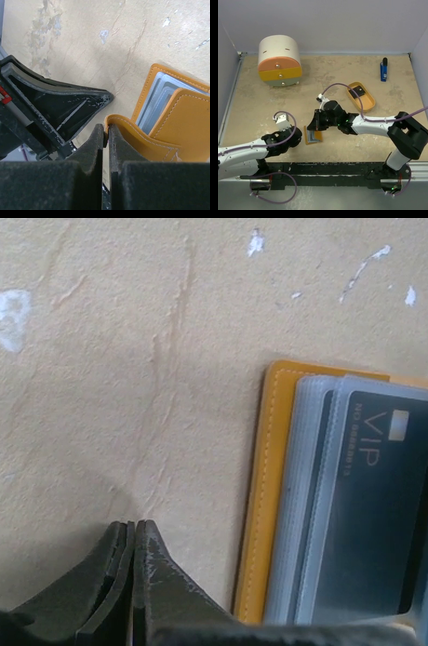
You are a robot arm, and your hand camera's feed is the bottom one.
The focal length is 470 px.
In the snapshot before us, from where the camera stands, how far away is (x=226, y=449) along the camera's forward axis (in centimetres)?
16.3

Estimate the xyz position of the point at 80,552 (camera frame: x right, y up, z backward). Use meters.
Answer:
(-0.043, -0.039, -0.143)

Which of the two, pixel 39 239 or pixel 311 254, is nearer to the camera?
pixel 39 239

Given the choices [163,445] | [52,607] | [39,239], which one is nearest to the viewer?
[52,607]

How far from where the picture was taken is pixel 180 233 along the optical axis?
0.483 feet

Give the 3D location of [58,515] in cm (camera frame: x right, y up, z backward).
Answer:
(-4.8, -2.6, -13.9)

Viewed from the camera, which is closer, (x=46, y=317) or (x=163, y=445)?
(x=46, y=317)

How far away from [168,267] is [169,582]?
0.099 m

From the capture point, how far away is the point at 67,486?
13.9cm

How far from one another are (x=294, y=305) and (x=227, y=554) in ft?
0.301

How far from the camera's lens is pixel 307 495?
0.166 m

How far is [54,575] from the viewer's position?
0.460 feet

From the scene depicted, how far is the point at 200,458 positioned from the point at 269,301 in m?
0.059

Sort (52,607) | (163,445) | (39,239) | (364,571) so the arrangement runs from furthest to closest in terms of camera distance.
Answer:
(364,571) > (163,445) > (39,239) > (52,607)

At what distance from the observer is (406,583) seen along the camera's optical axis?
18.6 cm

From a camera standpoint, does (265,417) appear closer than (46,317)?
No

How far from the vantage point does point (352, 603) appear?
0.178 meters

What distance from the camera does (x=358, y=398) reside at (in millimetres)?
166

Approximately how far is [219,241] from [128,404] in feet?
0.199

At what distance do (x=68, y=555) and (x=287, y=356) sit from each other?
10.1cm

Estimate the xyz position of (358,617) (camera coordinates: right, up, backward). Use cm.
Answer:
(5.4, -7.1, -18.0)

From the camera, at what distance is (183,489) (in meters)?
0.157

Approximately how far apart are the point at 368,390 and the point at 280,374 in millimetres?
31
